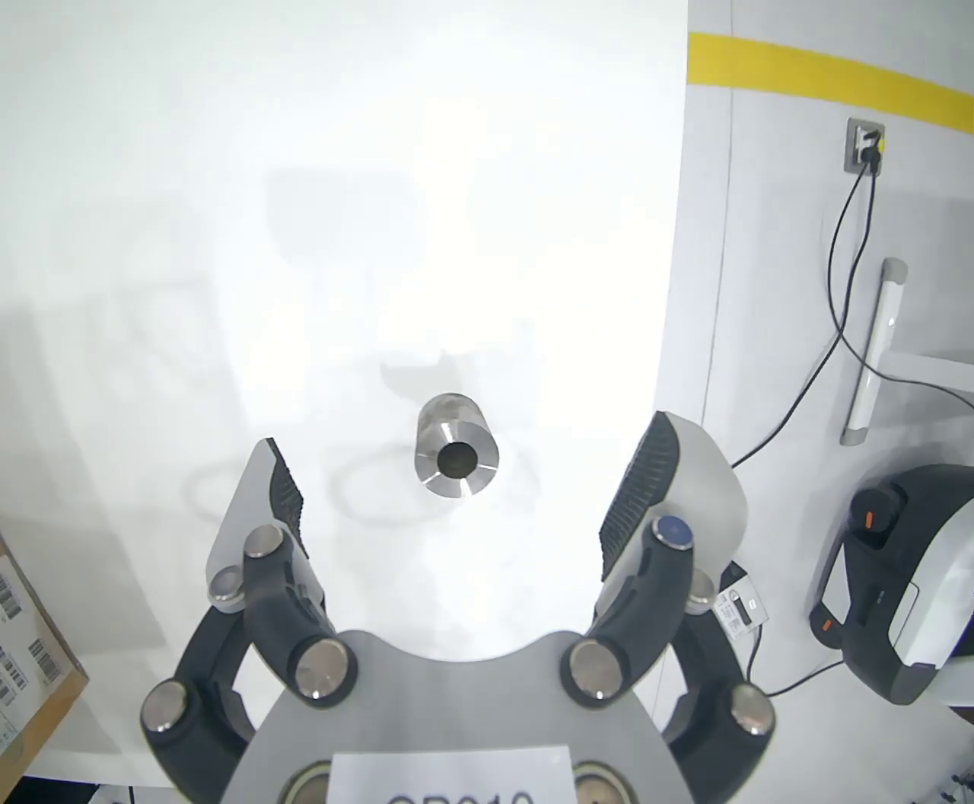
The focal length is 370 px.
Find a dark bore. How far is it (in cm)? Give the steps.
Position in the image: (456, 457)
Endpoints: (437, 460), (478, 460)
Size in pixels = 478 - 437 = 41 px
True size ≈ 1.7 cm
Depth = focal length · true size / size in pixels = 370 · 1.7 / 41 = 15.3 cm
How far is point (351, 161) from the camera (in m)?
0.163
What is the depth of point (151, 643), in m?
0.235
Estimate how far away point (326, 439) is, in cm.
20.3
